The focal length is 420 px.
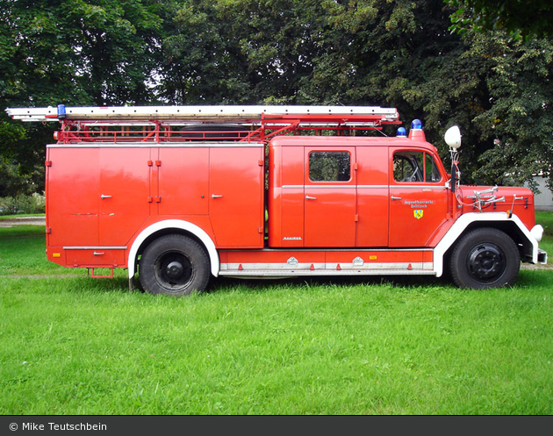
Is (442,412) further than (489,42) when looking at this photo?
No

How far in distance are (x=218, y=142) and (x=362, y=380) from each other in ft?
14.8

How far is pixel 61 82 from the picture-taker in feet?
44.8

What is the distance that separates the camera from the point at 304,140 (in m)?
7.07

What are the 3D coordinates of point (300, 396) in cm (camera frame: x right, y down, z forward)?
(21, 153, 363)

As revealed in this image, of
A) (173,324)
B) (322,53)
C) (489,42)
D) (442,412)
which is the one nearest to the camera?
(442,412)

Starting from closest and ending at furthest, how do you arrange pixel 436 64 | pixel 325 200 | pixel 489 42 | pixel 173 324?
pixel 173 324, pixel 325 200, pixel 489 42, pixel 436 64

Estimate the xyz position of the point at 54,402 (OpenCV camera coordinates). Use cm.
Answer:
(-189, 157, 362)

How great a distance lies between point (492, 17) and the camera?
15.2ft

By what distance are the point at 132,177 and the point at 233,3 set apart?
12133 millimetres

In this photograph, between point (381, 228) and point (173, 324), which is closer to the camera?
point (173, 324)

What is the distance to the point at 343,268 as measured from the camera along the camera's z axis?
7109 millimetres

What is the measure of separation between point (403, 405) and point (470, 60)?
1238 centimetres

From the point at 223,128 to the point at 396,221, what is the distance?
353 centimetres

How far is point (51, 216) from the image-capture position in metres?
6.79

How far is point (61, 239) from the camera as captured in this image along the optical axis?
6.83 m

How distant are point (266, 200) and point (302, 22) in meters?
11.5

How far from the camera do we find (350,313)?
18.9 ft

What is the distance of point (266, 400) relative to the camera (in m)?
3.59

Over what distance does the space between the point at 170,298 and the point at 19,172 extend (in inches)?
666

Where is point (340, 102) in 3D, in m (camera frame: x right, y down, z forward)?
(2.21, -4.03, 14.73)

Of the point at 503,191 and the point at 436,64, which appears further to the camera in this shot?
the point at 436,64

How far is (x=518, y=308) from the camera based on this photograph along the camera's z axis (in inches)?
233
